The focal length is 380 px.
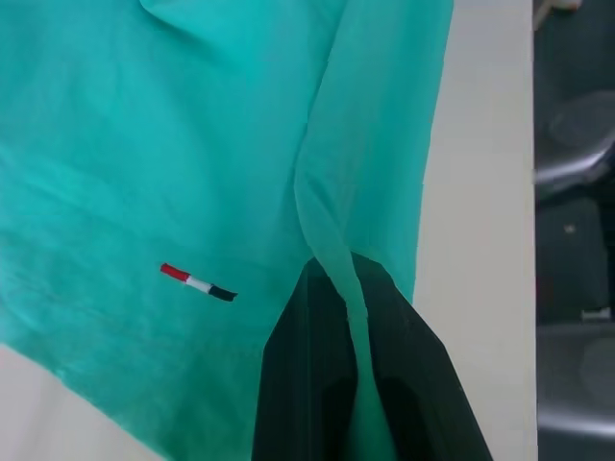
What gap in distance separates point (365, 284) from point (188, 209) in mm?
100

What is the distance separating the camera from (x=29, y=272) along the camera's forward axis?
147 mm

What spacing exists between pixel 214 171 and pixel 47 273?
77 millimetres

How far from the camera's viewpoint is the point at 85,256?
15.2cm

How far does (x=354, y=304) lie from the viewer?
0.068 meters

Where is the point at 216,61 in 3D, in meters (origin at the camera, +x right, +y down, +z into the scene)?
(-0.042, -0.078, 0.171)

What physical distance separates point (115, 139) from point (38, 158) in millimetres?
34

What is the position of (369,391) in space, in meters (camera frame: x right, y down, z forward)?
(0.009, 0.025, 0.060)

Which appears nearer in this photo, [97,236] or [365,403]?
[365,403]

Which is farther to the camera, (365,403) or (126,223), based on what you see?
(126,223)

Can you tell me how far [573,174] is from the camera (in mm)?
401

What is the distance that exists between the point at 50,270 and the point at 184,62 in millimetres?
107

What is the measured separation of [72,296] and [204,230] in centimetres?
5.9

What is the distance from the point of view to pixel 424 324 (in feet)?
0.215

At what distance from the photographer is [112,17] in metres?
0.181

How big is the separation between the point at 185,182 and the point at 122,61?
0.243 feet

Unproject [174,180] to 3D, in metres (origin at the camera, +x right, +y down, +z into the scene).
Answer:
(-0.056, -0.022, 0.156)

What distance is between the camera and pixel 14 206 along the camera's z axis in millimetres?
156

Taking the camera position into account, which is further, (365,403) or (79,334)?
(79,334)

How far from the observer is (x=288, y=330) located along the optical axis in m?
0.065

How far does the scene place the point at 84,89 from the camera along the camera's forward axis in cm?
17.3
